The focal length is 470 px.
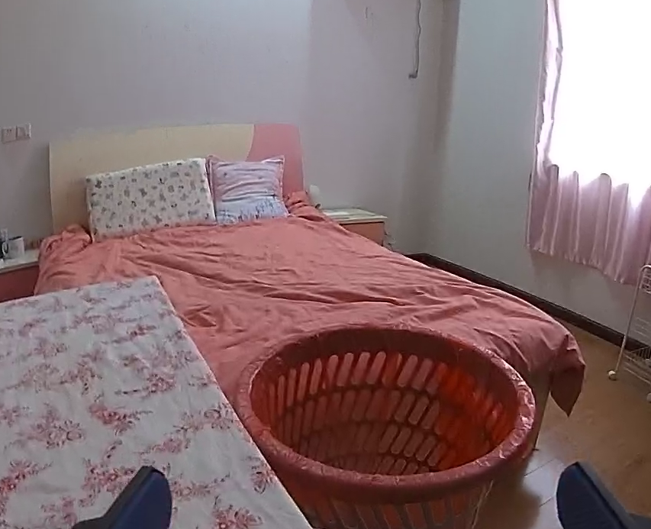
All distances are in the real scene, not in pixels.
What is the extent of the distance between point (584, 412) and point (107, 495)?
1.821 metres

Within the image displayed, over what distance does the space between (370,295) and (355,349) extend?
0.879m

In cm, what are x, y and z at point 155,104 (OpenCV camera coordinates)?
(-98.1, -94.5, 248.7)

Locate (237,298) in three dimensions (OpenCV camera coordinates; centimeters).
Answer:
(-26.7, 9.8, 141.3)

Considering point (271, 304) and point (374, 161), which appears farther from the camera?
point (374, 161)

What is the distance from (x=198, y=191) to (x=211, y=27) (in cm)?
104.2

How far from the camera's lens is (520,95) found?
2.718 meters

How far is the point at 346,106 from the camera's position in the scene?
307.2 centimetres

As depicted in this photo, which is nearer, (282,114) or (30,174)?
(30,174)

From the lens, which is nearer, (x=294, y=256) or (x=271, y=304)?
(x=271, y=304)

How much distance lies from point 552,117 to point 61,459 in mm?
2855

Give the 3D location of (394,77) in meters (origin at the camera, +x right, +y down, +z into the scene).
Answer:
(0.469, -1.366, 3.187)

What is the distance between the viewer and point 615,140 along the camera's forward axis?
2.126 meters

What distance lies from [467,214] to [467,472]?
309.8 centimetres

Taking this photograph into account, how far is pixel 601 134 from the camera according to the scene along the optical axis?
2204 millimetres

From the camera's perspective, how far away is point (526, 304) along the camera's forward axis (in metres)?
1.385

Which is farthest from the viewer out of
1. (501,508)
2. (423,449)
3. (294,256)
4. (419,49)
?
(419,49)

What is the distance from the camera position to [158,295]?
634 millimetres

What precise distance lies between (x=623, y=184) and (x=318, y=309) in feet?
6.049

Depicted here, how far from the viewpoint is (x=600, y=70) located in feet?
7.029

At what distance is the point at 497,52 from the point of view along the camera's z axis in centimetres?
282.6

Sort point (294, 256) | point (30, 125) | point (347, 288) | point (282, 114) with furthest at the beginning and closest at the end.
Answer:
point (282, 114) → point (30, 125) → point (294, 256) → point (347, 288)

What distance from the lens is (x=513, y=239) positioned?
2.874m
